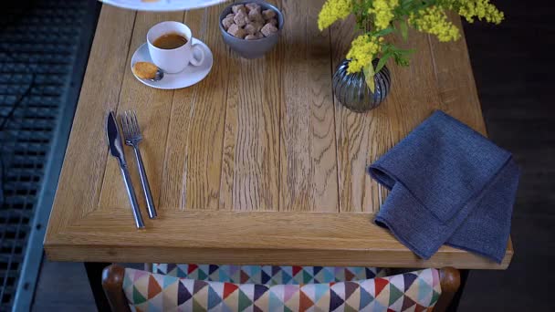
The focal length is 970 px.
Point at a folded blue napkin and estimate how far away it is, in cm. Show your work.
Location: (447, 189)
Opposite edges: (389, 150), (509, 231)
Span in the image = sqrt((509 - 389)^2 + (231 - 150)^2) = 145 px
Real span ≈ 24.5 cm
Depth = focal length * real span / span in the image = 970 * 24.5 / 145 = 163.9 cm
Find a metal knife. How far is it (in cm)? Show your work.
Location: (123, 168)
Opposite edges: (108, 114), (141, 227)
Span in the image = sqrt((141 - 108)^2 + (227 - 114)^2) = 118 px
Real span ≈ 20.4 cm
Depth = focal length * real span / span in the image = 970 * 20.4 / 118 = 167.7 cm
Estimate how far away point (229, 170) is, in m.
1.656
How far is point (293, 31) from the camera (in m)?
1.865
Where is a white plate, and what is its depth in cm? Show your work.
Location: (179, 77)
Opposite edges: (131, 67), (211, 68)
Span in the image = sqrt((211 - 131)^2 + (68 - 67)^2) = 80 px
Real span ≈ 14.6 cm
Depth = focal length * real span / span in the image = 970 * 14.6 / 80 = 177.0 cm
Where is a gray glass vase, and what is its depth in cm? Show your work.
Location: (359, 88)
Opposite edges: (333, 85), (389, 90)
Span in the image = sqrt((389 - 333)^2 + (90 - 85)^2) = 56 px
Real span ≈ 9.9 cm
Depth = focal length * real span / span in the image = 970 * 9.9 / 56 = 171.5 cm
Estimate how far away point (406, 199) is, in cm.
161.0
